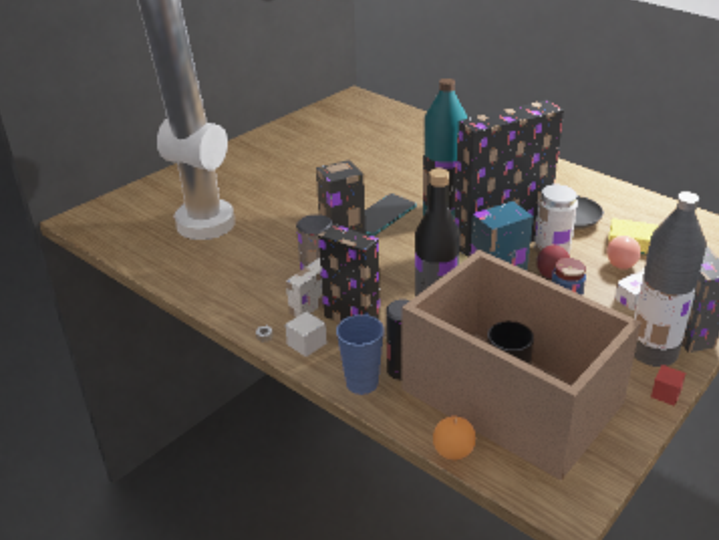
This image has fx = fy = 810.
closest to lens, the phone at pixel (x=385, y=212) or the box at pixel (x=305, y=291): box
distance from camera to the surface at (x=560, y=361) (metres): 1.31
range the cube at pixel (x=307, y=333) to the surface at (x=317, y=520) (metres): 0.90
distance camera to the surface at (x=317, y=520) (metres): 2.09
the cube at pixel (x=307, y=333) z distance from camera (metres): 1.37
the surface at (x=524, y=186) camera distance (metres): 1.56
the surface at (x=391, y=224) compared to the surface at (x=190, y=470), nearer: surface at (x=391, y=224)
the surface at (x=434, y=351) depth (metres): 1.22
